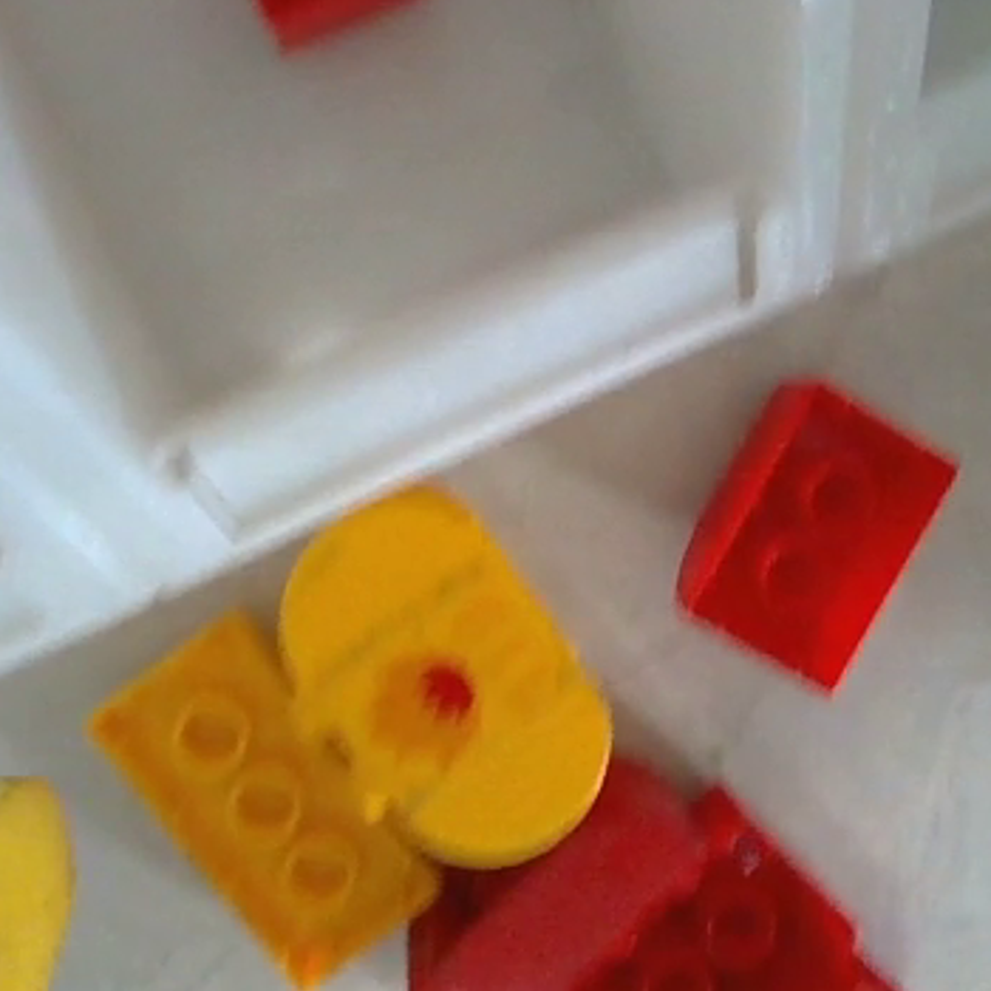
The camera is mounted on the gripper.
Scanning the image like a line of Arabic text, which would you come to first, the yellow brick at (202,740) or the yellow disc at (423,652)?
=> the yellow disc
Which direction, right or left as seen in the image, should the yellow disc be nudged to get it farther from the yellow brick at (202,740)?
=> right
